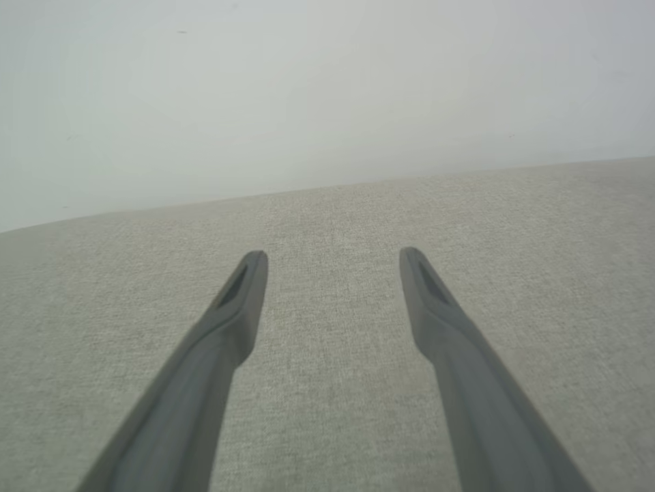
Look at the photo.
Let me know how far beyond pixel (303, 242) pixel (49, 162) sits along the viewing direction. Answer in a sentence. The depth offset of pixel (49, 162) relative to pixel (303, 242) is 27.1 centimetres.
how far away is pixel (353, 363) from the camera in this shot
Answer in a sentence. The distance between the lens and pixel (353, 363) is 17.7 centimetres.
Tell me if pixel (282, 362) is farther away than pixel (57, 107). no
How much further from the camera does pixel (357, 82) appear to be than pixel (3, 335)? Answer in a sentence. Along the optical axis, pixel (357, 82) is offset behind pixel (3, 335) by 25.7 centimetres.
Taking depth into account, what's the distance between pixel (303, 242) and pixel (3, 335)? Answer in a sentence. Going straight from pixel (303, 242) to pixel (3, 335) covers 21.0 centimetres.
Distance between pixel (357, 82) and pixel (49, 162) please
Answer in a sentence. As the crow flies, pixel (357, 82) to pixel (49, 162) is 50.6 centimetres.
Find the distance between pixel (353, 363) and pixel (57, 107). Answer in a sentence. Pixel (353, 363) and pixel (57, 107) sit about 58.4 centimetres from each other.
